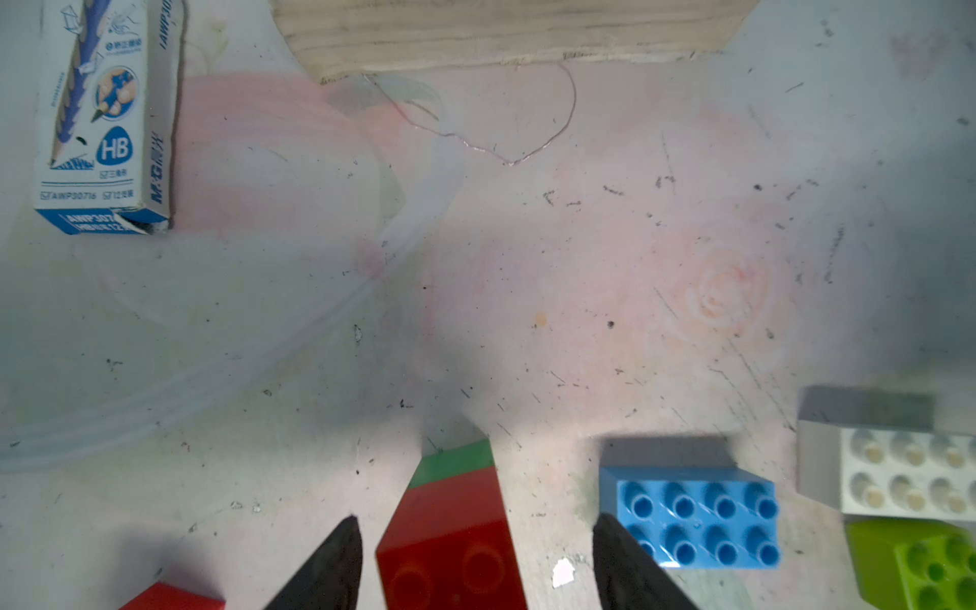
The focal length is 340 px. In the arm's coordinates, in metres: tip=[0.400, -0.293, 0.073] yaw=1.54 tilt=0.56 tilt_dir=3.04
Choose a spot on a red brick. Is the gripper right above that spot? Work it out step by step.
Red brick: at (449, 560)
Spot straight below the gripper: (477, 520)
Gap right in the image ≈ -0.007 m
Gap up in the image ≈ 0.000 m
Image right, in the arm's axes = (cos(yaw), sin(yaw)) = (cos(1.54), sin(1.54)) = (0.031, 1.000)
Image up, in the arm's axes = (-sin(yaw), cos(yaw)) = (-1.000, 0.031)
Move = gap right × image right + gap up × image up = -0.007 × (0.031, 1.000) + 0.000 × (-1.000, 0.031) = (0.000, -0.007) m
New position = tip + move = (0.400, -0.293) + (0.000, -0.007) = (0.400, -0.300) m
Distance to move = √(0.000² + (-0.007)²) = 0.007 m
Lined up (within 0.02 m)? 0.007 < 0.02, so yes
